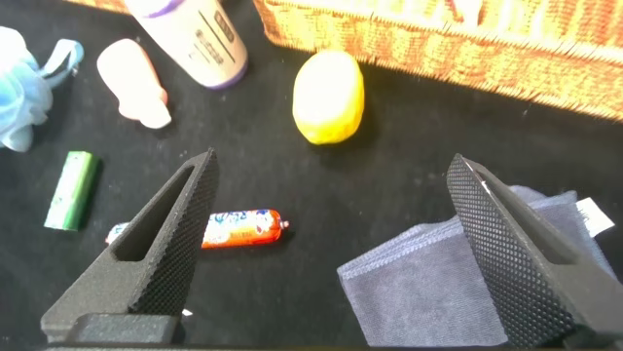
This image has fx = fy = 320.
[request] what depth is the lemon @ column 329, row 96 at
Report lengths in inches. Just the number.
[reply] 9.9
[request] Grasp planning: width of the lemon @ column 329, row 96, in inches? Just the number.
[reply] 2.3
